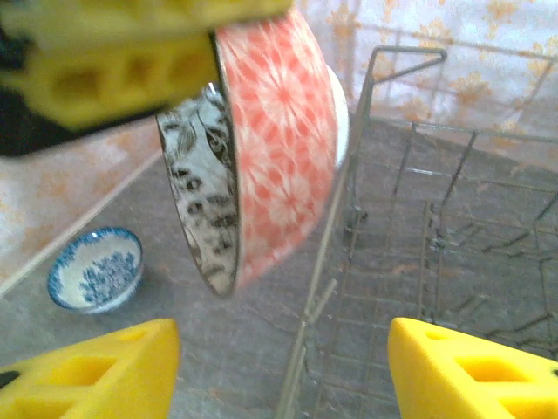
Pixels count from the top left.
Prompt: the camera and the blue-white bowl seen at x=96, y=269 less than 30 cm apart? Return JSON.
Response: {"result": false}

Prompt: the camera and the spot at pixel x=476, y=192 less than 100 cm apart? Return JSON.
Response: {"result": true}

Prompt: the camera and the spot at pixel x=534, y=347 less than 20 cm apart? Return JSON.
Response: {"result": false}

